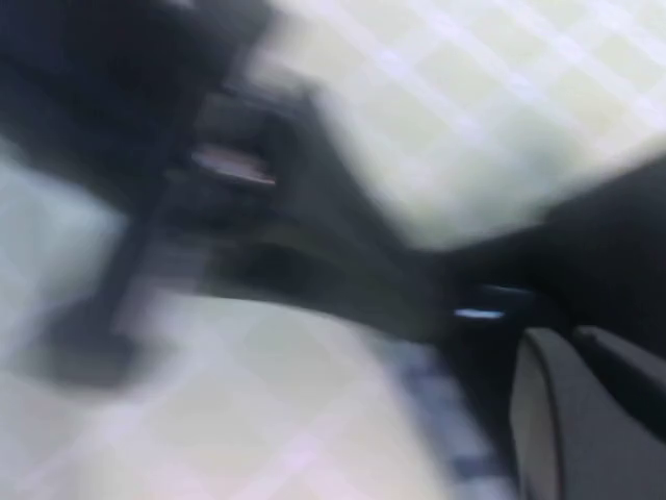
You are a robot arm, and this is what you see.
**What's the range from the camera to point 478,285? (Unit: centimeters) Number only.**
23.0

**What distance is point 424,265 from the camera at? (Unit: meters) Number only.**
0.187

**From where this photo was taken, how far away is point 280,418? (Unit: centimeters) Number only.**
21.9

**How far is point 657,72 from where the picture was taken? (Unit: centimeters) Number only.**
32.2

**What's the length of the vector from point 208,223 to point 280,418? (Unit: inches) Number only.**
3.7

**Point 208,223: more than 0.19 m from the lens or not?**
no

